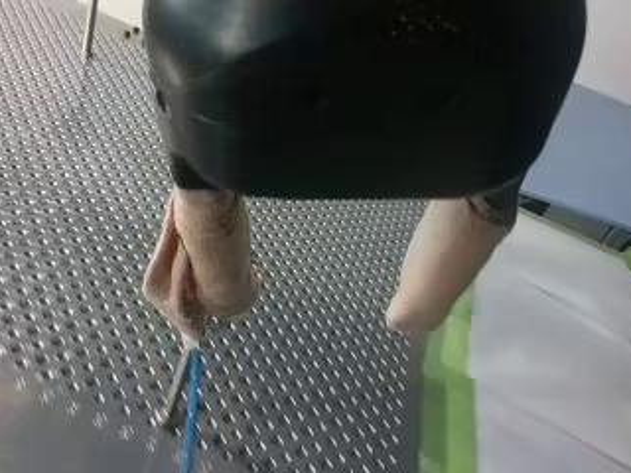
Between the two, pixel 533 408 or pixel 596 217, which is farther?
pixel 596 217

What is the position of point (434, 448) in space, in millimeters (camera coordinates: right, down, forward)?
(99, 176, 497)

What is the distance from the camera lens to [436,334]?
618 millimetres

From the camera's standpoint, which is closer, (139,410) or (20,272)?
(139,410)

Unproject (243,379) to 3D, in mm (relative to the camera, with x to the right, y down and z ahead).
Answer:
(-59, 117, 483)

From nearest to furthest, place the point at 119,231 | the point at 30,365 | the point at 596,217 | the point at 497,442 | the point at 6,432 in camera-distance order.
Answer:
the point at 6,432, the point at 30,365, the point at 497,442, the point at 119,231, the point at 596,217

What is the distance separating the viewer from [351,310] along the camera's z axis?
59.9 centimetres

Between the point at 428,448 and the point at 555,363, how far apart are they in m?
0.241

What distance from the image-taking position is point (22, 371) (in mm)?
415

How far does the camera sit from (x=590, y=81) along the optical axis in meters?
1.408

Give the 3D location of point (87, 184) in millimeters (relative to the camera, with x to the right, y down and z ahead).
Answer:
(-232, -53, 607)

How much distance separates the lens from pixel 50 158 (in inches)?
24.34

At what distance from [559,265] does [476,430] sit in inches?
15.79

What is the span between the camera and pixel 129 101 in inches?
30.43

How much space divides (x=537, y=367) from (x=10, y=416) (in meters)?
0.506

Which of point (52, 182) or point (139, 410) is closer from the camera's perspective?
point (139, 410)

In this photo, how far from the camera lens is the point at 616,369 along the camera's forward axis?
70.3 cm

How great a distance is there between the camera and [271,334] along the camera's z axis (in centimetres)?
53.2

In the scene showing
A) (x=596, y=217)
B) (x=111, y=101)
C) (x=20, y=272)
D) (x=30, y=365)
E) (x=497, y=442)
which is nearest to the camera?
(x=30, y=365)

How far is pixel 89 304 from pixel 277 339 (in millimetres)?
161

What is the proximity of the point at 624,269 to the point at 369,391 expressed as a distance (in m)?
0.587

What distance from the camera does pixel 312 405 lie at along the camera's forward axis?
484 mm

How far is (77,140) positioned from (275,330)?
32.1 centimetres
